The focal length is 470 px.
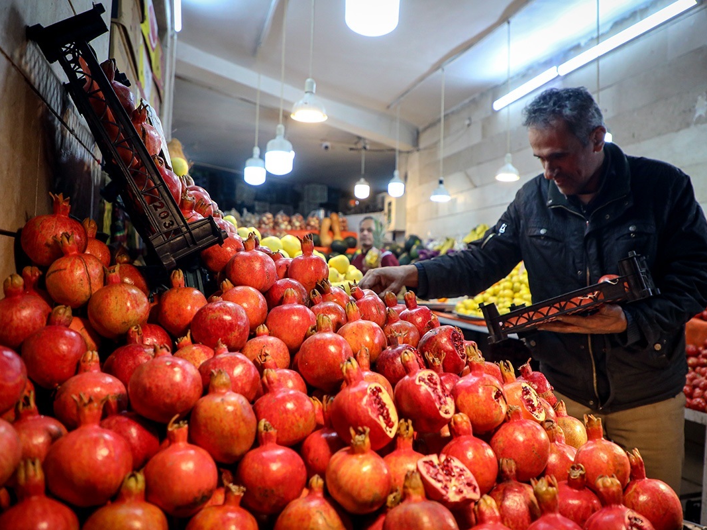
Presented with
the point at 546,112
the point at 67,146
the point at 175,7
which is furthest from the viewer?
the point at 175,7

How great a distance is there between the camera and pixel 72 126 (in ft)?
5.10

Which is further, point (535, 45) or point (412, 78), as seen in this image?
point (412, 78)

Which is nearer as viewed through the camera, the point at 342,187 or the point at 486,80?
the point at 486,80

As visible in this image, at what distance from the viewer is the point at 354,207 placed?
15986 millimetres

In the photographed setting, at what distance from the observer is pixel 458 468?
2.63ft

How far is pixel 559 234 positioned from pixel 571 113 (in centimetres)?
56

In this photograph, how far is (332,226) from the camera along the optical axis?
8477 mm

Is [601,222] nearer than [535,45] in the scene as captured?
Yes

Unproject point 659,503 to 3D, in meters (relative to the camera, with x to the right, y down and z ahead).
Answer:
(0.57, 0.44, 0.86)

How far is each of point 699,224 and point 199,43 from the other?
24.7 feet

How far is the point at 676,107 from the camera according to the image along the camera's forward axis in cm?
492

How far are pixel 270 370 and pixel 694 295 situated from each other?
191cm

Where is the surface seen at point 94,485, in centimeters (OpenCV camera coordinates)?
(-37, 31, 67)

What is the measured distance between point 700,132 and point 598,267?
12.2ft

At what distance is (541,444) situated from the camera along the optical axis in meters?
0.87

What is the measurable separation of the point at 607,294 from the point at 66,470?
5.60ft

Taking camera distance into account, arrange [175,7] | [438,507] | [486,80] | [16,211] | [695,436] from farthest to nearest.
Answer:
[486,80]
[175,7]
[695,436]
[16,211]
[438,507]

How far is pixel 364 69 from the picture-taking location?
774cm

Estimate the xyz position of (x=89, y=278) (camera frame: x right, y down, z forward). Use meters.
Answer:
(-0.59, 0.03, 1.05)

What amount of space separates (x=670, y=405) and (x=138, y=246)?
2.97m

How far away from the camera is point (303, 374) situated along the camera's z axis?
1.00 m

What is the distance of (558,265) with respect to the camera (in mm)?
2279
